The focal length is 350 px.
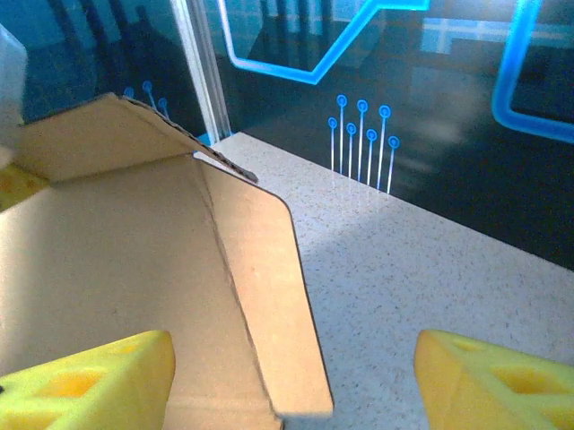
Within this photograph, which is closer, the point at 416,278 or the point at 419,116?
the point at 416,278

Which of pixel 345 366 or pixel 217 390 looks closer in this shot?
pixel 217 390

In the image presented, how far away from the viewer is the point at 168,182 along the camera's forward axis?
0.168 m

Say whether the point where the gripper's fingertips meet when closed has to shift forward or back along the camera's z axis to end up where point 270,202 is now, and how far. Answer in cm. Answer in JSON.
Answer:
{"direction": "forward", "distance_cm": 5.4}

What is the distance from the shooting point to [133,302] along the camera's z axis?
0.651ft

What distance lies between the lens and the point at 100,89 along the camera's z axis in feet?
1.981

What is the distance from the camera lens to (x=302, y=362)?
0.558 ft

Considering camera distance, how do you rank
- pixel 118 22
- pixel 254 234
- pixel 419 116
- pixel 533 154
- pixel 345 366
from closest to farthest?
pixel 254 234 < pixel 345 366 < pixel 533 154 < pixel 419 116 < pixel 118 22

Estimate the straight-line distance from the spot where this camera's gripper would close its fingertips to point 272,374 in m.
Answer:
0.100

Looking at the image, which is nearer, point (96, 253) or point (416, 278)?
point (96, 253)

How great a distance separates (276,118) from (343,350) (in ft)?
1.442

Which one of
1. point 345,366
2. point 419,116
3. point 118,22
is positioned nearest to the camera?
point 345,366

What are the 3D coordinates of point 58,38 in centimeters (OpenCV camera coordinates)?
(-35.4, -27.8, 53.6)

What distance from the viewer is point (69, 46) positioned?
0.549 m

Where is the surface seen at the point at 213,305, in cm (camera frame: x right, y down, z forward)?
(-3.8, 4.5, 18.2)

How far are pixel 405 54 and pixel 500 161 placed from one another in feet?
0.537

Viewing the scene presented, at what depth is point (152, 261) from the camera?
0.188 metres

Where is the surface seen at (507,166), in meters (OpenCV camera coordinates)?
(0.241, -0.058, 0.384)

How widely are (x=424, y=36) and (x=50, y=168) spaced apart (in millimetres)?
382

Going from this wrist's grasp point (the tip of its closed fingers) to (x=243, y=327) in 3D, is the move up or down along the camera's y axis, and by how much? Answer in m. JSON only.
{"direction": "down", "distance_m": 0.021}

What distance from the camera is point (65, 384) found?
0.072m

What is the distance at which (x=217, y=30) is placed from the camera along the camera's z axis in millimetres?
641

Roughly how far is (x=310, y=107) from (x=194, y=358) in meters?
0.460

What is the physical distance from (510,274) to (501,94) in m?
0.196

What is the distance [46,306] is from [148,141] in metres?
0.144

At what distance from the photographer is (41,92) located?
1.799ft

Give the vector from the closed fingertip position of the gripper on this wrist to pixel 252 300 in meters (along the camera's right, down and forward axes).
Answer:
(-0.019, 0.005, 0.076)
